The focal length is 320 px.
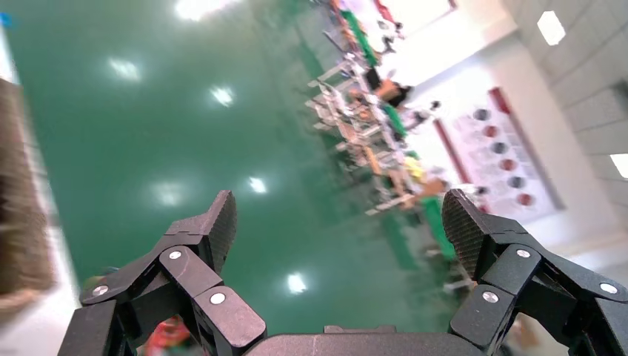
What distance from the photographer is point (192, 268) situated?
0.093 meters

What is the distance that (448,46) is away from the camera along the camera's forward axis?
4914 millimetres

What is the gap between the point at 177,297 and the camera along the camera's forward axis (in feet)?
0.318

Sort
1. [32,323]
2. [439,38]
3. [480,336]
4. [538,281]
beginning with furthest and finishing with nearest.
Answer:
[439,38]
[32,323]
[538,281]
[480,336]

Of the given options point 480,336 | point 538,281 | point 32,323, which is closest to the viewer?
point 480,336

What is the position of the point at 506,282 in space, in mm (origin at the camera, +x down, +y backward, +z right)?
(27, -85, 51)

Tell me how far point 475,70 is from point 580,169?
6.823ft

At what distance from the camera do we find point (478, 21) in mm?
4756

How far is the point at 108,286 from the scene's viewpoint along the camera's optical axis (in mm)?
87

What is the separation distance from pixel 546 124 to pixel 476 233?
18.888 feet

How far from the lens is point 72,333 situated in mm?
73

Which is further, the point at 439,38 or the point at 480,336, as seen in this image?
the point at 439,38

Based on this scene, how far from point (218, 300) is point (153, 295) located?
23mm

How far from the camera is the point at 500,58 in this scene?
4796 mm

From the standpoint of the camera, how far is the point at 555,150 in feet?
15.493

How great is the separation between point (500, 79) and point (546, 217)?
220.7cm

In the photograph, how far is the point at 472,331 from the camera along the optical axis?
7.0 cm

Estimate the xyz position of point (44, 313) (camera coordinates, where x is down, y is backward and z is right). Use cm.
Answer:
(19.5, -47.4, -40.2)

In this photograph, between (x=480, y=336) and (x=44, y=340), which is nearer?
(x=480, y=336)

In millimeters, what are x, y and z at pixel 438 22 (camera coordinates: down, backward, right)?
(-2428, -4903, 1864)

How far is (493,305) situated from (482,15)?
5.801 m

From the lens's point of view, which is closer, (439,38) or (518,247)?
(518,247)

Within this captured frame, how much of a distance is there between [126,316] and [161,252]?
0.066 ft
